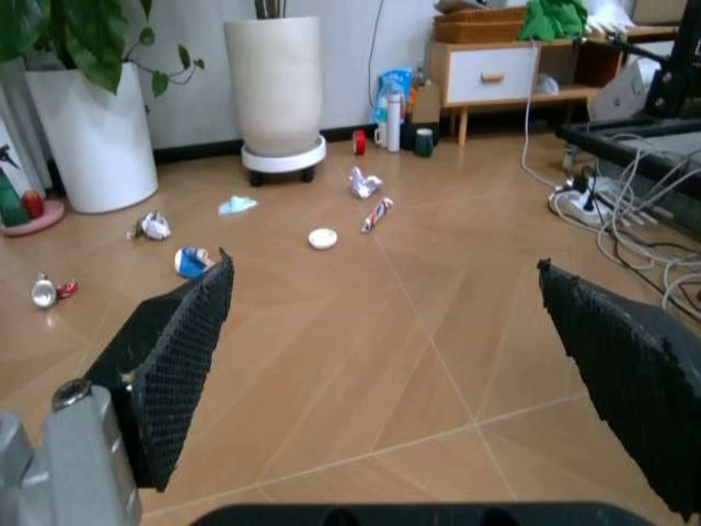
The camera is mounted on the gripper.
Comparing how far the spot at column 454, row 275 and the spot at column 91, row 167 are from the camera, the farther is the spot at column 91, row 167.
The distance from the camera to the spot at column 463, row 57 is 1.73 metres.
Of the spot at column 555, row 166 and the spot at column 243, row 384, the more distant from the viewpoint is the spot at column 555, row 166.
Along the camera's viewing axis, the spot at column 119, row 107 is 1.38 metres out.
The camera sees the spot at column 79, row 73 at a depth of 1.26 metres.
